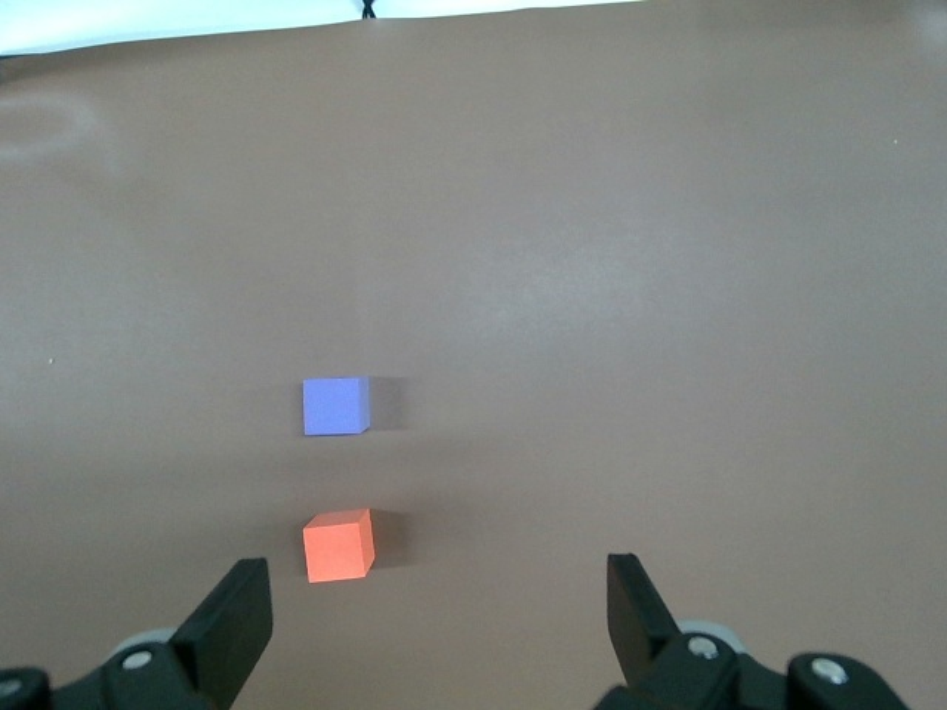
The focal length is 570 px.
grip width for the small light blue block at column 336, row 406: 6.9 centimetres.
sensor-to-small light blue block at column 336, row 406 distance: 61.3 centimetres.
